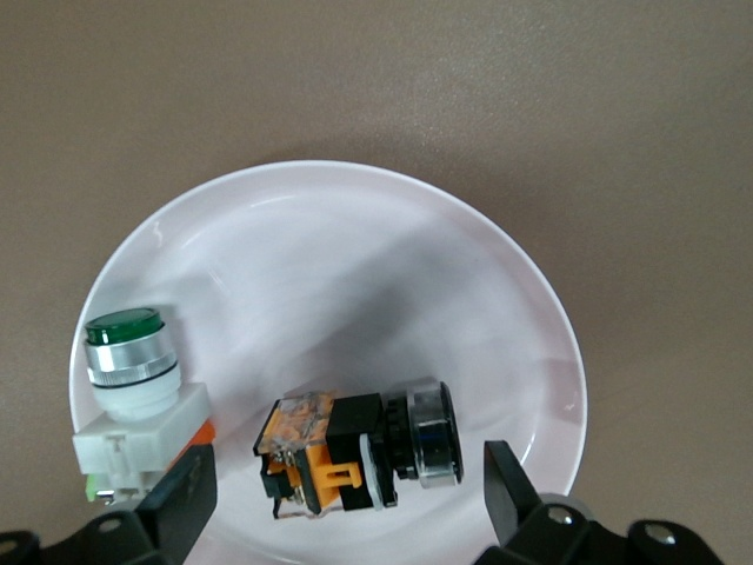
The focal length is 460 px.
Query: Looking at this wrist-camera photo, should the end effector go up or down to be pointed right at the green button?
Result: To line up on the green button, the camera view shows the gripper should go up.
Query: Sideways move to line up with the green button, please.
Result: With respect to the gripper tips, the lateral displacement of the green button is 7.3 cm left.
